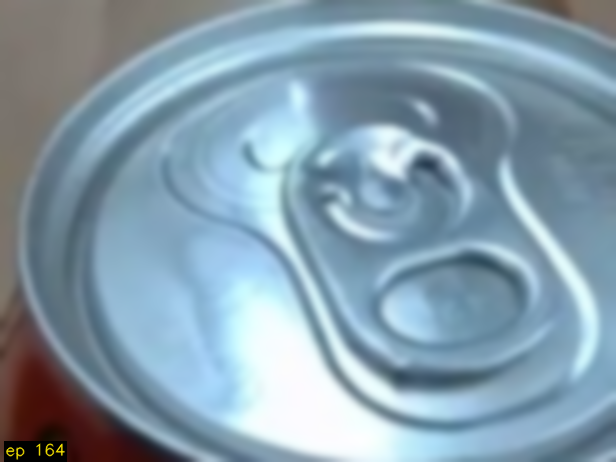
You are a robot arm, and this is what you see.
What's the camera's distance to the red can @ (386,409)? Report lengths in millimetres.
73

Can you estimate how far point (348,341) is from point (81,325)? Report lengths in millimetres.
20

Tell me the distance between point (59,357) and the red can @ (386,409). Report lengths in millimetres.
25

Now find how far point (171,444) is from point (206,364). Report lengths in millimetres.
7

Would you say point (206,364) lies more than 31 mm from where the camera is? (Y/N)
Y

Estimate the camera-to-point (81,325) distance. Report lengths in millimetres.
78

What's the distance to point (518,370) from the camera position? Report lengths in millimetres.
75

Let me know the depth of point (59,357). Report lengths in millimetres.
77

